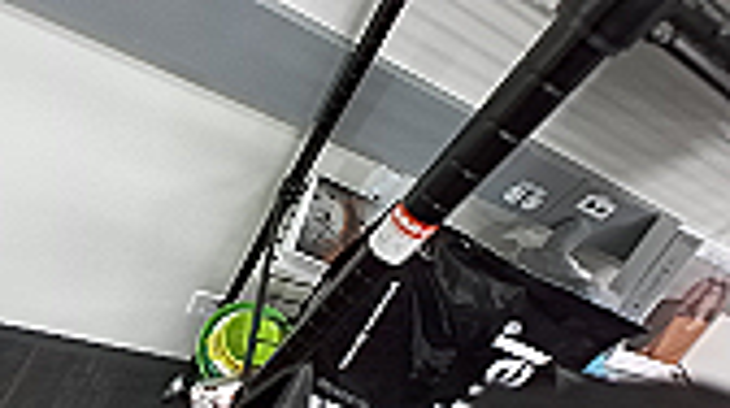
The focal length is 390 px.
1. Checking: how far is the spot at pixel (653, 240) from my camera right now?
0.644 meters.
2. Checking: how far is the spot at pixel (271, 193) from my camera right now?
0.663 meters.
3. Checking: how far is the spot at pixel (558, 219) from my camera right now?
0.676 meters.
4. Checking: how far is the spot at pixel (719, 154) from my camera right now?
0.610 meters.
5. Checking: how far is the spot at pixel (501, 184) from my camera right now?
0.643 meters.
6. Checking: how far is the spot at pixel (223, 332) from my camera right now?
0.726 meters.
